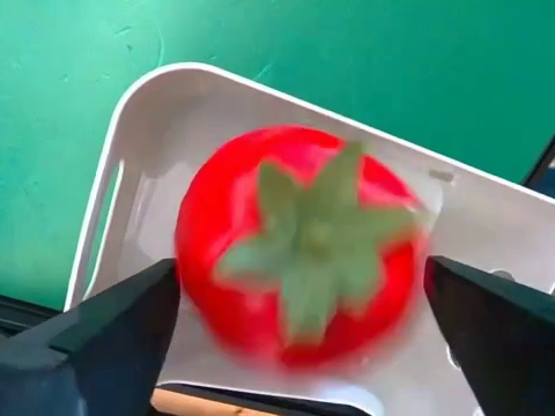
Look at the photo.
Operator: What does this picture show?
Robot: A red tomato-like object with a green star-shaped top is between two dark gripper fingers, above a pale tray on a green surface.
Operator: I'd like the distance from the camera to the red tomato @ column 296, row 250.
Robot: about 10.6 centimeters
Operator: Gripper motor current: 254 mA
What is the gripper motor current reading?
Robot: 254 mA
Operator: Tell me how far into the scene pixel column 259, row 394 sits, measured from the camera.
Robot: about 21.4 centimeters
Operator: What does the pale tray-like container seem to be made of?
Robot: Plastic
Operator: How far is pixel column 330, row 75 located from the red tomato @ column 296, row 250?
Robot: about 13.4 centimeters
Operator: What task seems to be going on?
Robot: Picking up or placing a tomato-like object
